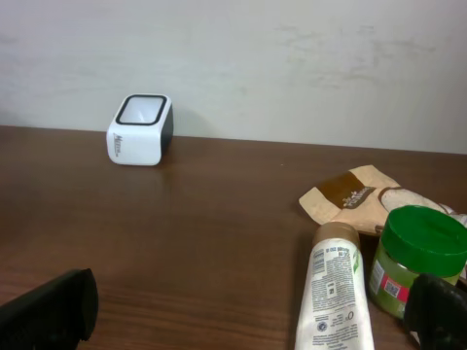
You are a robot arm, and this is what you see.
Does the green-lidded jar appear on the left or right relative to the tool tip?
Right, as far as I can tell.
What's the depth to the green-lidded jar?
Approximately 0.252 meters.
